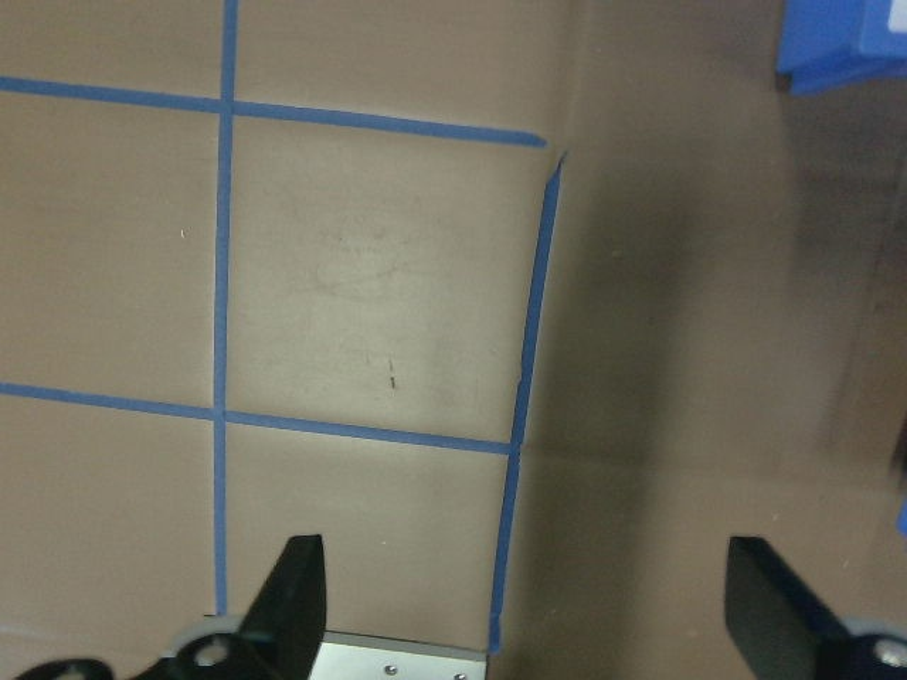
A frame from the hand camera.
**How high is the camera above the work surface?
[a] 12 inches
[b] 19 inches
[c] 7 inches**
b

